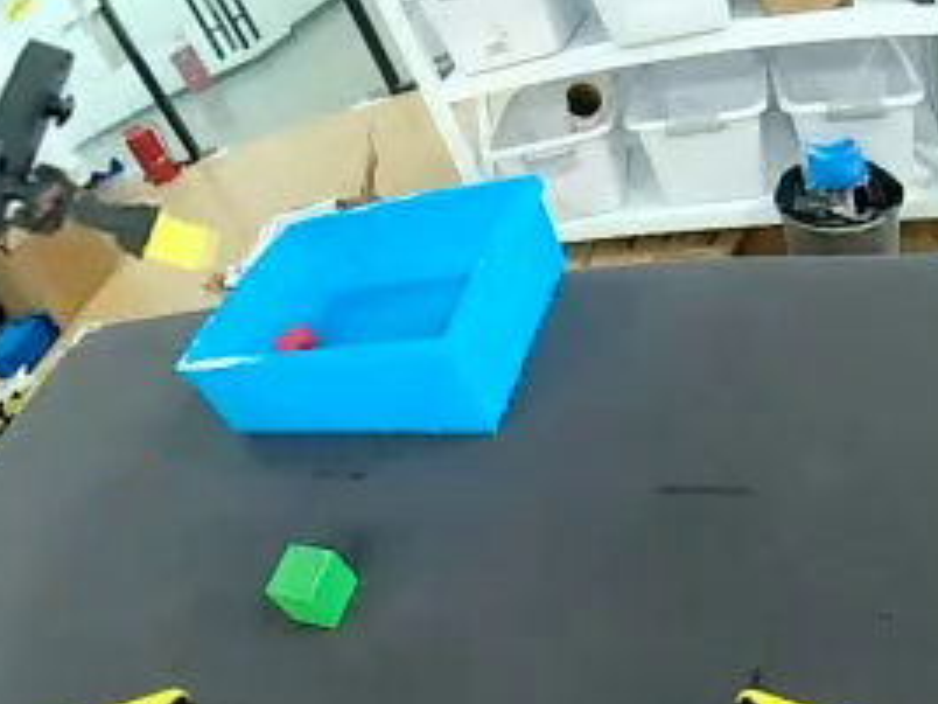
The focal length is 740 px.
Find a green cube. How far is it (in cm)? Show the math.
Location: (316, 586)
Endpoints: (274, 566), (352, 605)
Apparent size = √((352 − 274)² + (605 − 566)²) = 87 px
Real size ≈ 4.5 cm
Depth = focal length × real size ÷ apparent size = 740 × 4.5 ÷ 87 = 38.3 cm
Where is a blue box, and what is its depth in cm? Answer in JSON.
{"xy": [369, 323], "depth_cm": 54.4}
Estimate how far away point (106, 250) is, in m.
3.152
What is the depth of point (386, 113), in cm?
314.0
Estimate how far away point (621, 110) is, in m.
1.462
